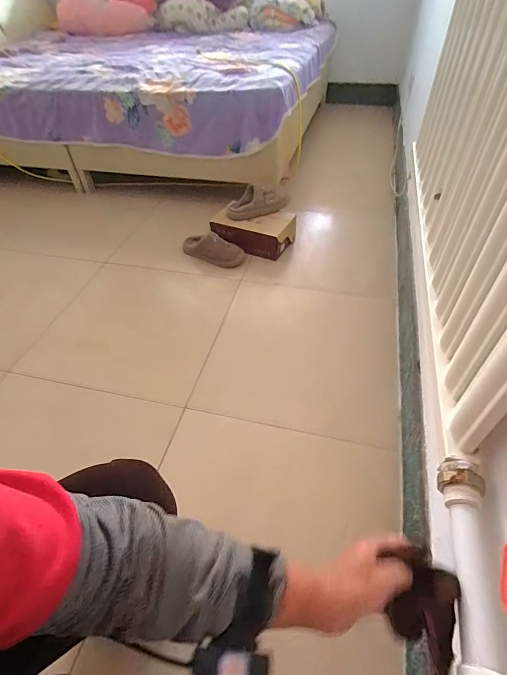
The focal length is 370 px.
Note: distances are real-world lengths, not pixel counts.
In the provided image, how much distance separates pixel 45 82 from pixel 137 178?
20.21 inches

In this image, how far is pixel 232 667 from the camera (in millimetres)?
317

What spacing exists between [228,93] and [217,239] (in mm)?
564

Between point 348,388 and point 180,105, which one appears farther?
point 180,105

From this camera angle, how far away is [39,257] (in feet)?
5.321

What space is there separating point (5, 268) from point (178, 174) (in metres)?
0.918

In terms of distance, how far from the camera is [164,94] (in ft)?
4.889

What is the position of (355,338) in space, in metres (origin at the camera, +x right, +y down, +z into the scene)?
(0.347, 0.004, 1.249)

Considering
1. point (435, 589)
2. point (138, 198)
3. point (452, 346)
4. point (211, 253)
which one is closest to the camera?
point (435, 589)

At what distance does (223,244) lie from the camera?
4.913ft

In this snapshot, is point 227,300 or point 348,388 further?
point 227,300

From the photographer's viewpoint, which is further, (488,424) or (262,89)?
(262,89)

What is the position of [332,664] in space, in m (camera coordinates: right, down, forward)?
(0.146, 0.602, 0.675)

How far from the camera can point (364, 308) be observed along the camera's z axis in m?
1.321

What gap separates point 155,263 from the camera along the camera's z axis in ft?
5.110

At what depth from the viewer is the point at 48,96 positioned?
5.331 ft

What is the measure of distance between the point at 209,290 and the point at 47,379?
627mm

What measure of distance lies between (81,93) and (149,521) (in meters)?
1.868

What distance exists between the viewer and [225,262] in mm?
1487

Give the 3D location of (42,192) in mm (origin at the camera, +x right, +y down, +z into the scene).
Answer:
(-1169, -805, 2029)

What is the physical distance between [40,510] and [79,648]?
2.076 ft

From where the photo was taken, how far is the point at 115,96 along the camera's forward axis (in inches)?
61.41

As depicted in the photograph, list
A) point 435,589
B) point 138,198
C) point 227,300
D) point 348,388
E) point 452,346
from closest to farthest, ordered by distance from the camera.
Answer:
point 435,589 < point 452,346 < point 348,388 < point 227,300 < point 138,198
